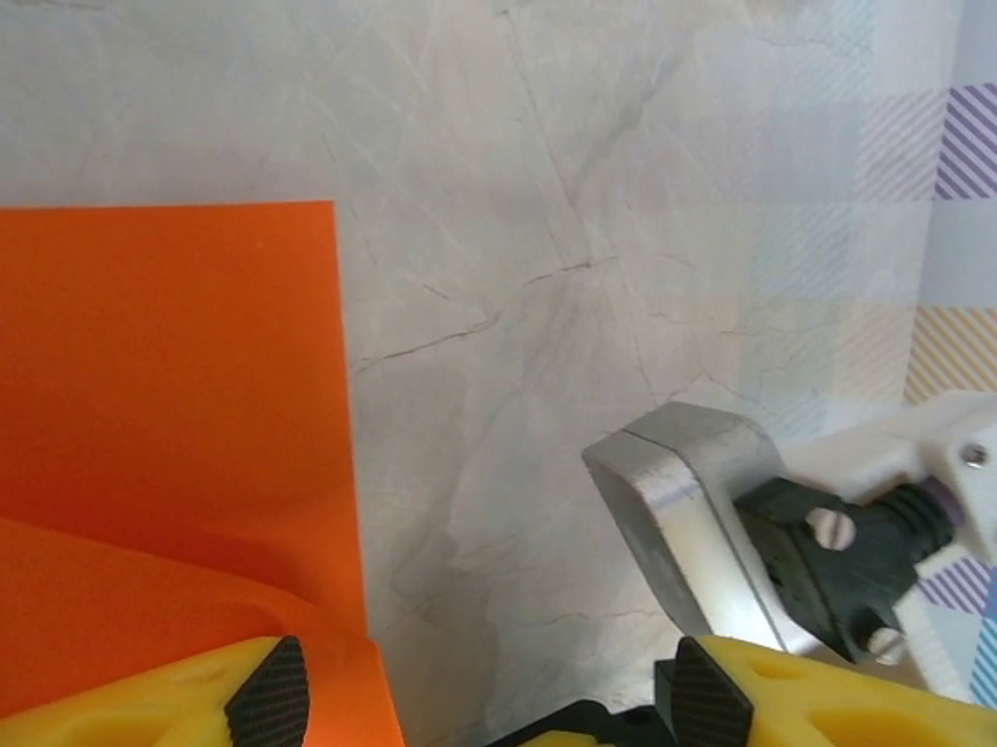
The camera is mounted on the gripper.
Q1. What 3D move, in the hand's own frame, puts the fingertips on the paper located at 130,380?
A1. 4.6 cm to the left / 3.8 cm up / 1.3 cm forward

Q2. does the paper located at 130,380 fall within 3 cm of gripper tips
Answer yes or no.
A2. no

